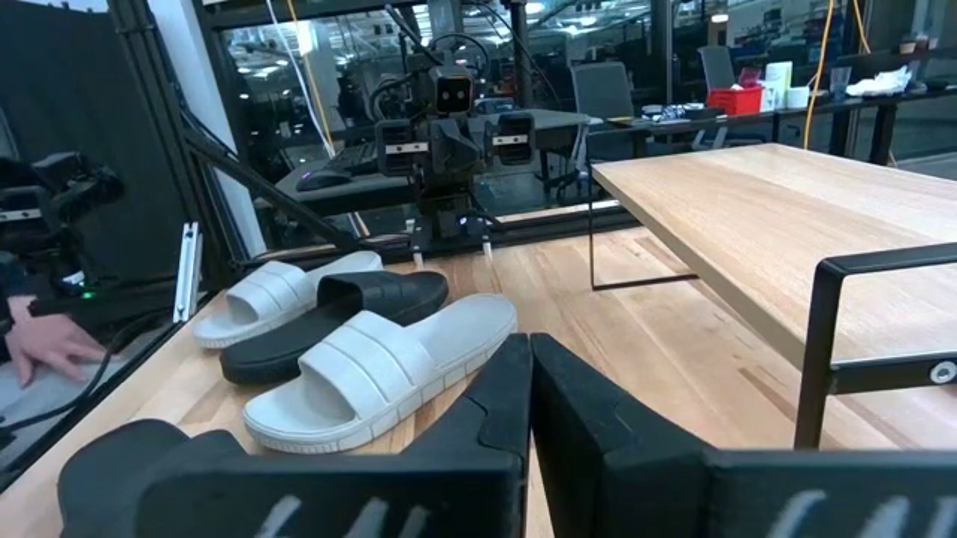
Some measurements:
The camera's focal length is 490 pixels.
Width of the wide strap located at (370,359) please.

The wide strap located at (370,359) measures 7.0 cm across.

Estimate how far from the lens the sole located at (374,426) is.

Seen from the camera, the sole located at (374,426) lies at a depth of 36.2 cm.

